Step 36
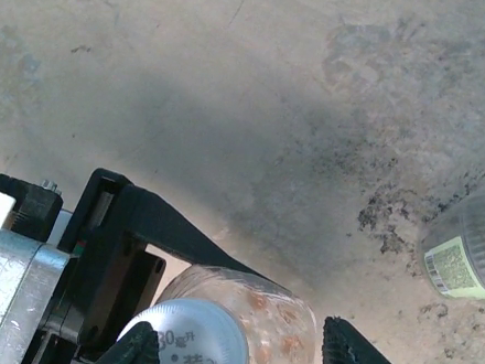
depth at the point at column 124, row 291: 196mm
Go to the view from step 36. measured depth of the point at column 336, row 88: 393mm
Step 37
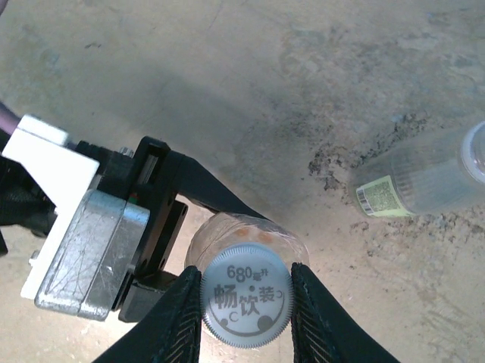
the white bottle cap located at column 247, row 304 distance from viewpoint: 90mm
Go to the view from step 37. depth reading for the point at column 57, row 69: 387mm
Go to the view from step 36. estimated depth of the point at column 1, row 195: 130mm
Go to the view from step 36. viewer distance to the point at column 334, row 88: 393mm
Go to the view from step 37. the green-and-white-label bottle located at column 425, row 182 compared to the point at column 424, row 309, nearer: The green-and-white-label bottle located at column 425, row 182
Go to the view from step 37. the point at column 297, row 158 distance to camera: 358mm
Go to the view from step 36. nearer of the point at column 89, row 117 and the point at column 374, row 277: The point at column 374, row 277
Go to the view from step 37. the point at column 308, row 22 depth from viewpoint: 388mm
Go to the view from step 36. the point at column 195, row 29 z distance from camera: 432mm
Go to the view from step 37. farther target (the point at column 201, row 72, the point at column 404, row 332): The point at column 201, row 72
